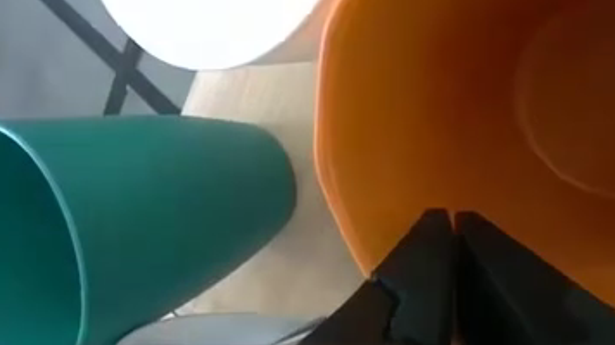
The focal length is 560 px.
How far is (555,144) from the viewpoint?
14.4 centimetres

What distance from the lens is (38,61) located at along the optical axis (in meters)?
2.16

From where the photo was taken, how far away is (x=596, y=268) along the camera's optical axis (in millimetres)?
119

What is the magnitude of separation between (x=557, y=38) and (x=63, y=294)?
17.2 centimetres

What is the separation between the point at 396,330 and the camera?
0.06 m

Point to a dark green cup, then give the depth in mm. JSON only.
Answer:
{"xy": [104, 235], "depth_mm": 160}

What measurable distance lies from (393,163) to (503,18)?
0.148 feet

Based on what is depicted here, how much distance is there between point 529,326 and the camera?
6.0 centimetres

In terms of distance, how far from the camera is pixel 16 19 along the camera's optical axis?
2.20 meters

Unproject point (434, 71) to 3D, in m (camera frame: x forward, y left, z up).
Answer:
(0.121, -0.028, 0.023)

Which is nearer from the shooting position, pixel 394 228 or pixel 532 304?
pixel 532 304

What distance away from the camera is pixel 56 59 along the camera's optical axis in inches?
82.52

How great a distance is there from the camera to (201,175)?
0.20 meters

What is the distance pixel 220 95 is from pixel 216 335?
116mm

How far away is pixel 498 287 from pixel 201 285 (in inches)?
5.65

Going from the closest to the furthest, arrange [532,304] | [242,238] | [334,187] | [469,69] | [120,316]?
[532,304] → [334,187] → [469,69] → [120,316] → [242,238]

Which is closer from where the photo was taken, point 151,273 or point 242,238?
point 151,273

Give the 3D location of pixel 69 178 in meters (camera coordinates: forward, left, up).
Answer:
(0.160, 0.061, -0.001)
